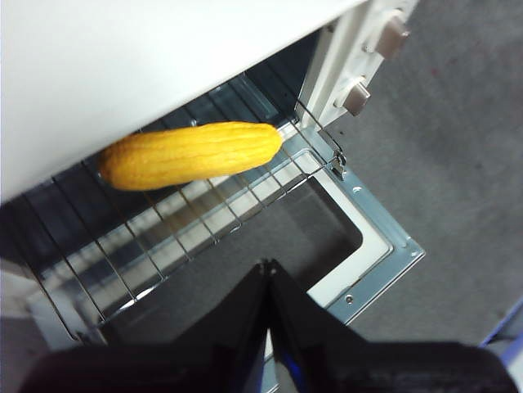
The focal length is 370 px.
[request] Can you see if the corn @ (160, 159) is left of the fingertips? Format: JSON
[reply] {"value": true}
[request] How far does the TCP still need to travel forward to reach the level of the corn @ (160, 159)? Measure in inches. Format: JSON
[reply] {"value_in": 6}
